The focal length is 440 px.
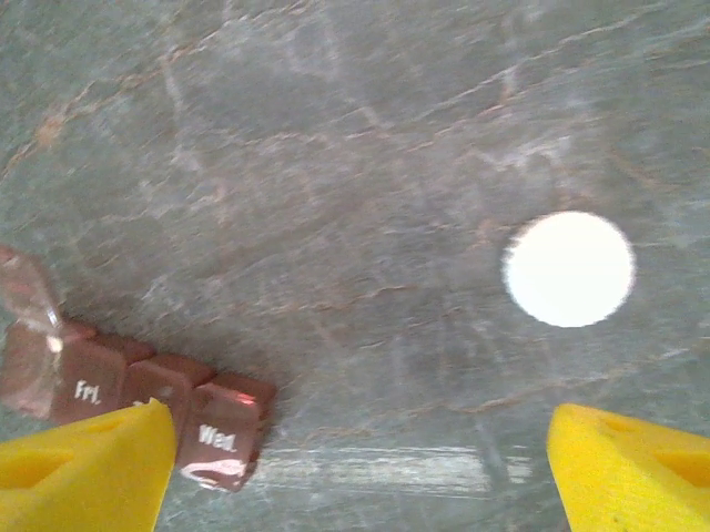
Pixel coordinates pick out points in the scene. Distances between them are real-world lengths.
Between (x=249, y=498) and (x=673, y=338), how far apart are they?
187 millimetres

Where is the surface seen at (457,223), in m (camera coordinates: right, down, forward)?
(0.038, -0.015, 0.170)

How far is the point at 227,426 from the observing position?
16.6cm

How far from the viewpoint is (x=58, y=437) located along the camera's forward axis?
0.074 meters

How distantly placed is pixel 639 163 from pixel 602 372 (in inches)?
3.17

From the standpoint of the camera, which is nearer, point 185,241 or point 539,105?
point 539,105

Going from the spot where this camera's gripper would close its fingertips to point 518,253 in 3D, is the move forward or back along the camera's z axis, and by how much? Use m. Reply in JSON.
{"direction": "forward", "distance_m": 0.061}

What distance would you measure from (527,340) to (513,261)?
0.118 ft

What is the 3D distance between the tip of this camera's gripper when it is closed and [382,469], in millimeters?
103

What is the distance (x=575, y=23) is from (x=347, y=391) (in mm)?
167

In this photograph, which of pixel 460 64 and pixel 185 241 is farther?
pixel 185 241

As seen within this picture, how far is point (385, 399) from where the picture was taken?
0.180 metres

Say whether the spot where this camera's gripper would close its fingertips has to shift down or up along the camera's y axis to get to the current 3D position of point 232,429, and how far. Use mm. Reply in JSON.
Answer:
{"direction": "down", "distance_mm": 29}

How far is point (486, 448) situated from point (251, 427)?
0.094 m

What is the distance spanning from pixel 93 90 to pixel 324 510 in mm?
208

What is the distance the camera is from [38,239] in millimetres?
196

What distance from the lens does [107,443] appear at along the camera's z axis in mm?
72

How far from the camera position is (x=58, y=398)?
0.579ft

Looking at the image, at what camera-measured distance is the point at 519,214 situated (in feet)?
0.545

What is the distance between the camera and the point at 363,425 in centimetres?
18.2

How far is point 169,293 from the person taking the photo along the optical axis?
0.189 metres

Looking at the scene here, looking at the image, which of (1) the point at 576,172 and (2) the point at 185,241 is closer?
(1) the point at 576,172

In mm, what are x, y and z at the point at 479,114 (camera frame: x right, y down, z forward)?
(46, -57, 165)

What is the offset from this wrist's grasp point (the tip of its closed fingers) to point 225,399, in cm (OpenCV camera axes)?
(-5.2, 1.8, 7.3)

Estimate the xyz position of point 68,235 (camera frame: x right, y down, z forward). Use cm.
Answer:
(-13.2, -1.2, 19.4)
